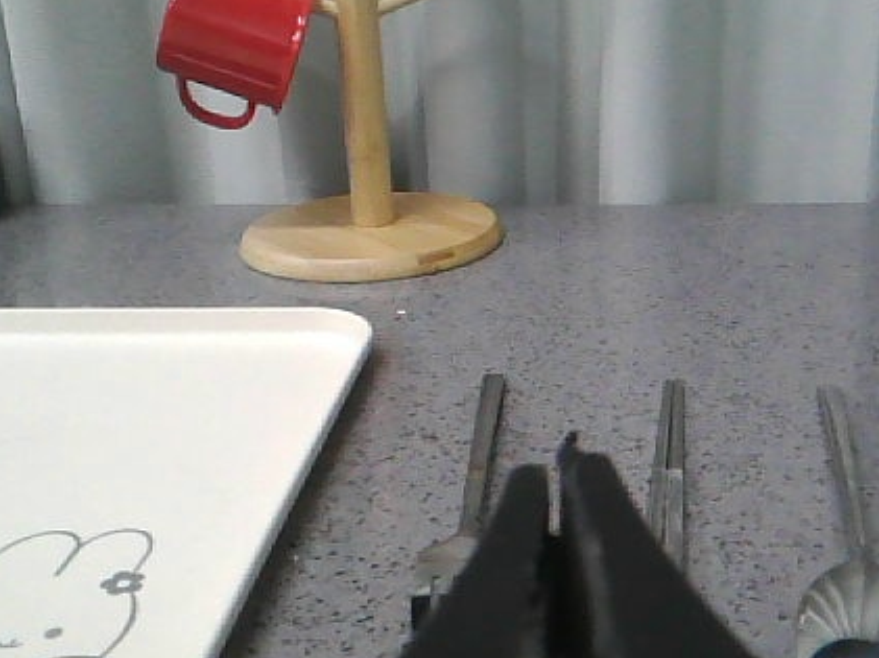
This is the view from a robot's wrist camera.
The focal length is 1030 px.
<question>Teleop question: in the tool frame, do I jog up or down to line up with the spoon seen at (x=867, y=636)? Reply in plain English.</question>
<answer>Go down.</answer>
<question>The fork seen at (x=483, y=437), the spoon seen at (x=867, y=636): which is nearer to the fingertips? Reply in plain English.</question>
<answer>The spoon is closer.</answer>
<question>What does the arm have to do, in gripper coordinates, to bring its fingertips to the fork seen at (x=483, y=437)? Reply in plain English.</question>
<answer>The gripper should go 3 cm left, 12 cm down and 23 cm forward.</answer>
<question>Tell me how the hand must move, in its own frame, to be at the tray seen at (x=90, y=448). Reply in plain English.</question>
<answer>Using the gripper's own axes, the move from the fingertips to the tray seen at (x=90, y=448) is 17 cm left, 12 cm down and 22 cm forward.</answer>
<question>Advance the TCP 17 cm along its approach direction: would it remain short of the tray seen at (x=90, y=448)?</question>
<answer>yes</answer>
